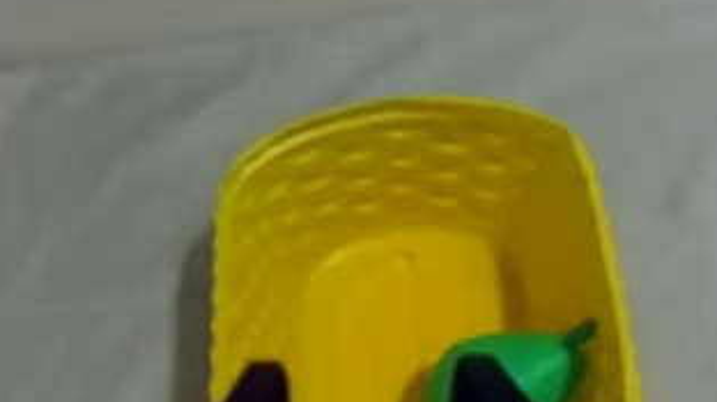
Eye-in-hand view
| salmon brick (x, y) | Can't see any salmon brick |
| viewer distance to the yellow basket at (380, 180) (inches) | 20.6 |
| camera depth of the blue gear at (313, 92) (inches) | No blue gear in view |
